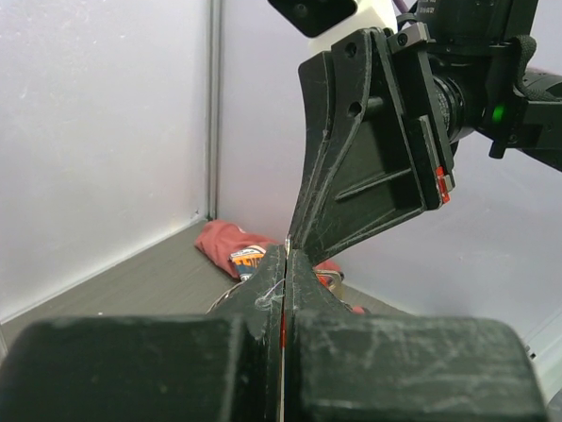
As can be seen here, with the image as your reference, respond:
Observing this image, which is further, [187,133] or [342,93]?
[187,133]

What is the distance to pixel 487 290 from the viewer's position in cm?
73.5

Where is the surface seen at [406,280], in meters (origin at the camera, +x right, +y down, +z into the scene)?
(0.285, 0.158, 0.826)

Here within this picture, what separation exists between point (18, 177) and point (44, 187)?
4.8cm

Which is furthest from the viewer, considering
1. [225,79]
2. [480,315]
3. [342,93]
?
[225,79]

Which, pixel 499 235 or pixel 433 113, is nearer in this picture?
pixel 433 113

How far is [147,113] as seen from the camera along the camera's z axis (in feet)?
2.614

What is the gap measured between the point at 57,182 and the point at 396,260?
0.705 metres

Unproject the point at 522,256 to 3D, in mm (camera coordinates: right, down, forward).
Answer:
(456, 85, 680)

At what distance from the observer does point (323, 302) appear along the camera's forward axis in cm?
8.9

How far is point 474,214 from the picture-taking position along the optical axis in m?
0.701

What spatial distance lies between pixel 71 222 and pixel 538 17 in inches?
35.04

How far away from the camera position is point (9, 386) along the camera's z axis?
3.2cm

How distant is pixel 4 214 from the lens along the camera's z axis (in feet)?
2.045

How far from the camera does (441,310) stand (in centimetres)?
80.4

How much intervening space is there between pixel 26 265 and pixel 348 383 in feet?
2.659

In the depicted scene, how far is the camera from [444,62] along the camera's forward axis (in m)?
0.241

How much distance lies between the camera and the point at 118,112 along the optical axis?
0.739 m

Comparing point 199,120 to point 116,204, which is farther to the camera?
point 199,120

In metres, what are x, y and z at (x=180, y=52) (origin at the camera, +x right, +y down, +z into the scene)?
(-0.222, -0.350, 0.818)

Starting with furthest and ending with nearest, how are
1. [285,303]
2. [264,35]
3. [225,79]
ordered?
[225,79] → [264,35] → [285,303]

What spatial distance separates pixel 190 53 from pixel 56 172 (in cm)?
38.8

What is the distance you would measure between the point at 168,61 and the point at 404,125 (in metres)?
0.733
